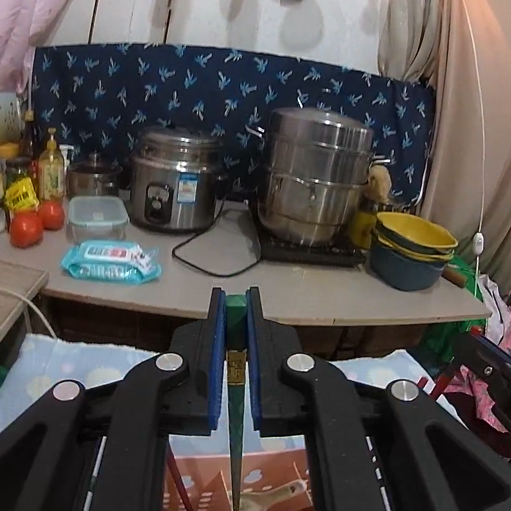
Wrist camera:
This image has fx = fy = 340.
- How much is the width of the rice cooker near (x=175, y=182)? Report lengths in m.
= 0.219
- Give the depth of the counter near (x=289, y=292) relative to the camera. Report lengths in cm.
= 69.9
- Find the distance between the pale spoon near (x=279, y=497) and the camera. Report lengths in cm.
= 23.2
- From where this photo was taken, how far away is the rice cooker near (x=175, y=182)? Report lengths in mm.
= 822
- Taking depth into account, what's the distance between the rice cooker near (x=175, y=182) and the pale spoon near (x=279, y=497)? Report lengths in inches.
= 27.8
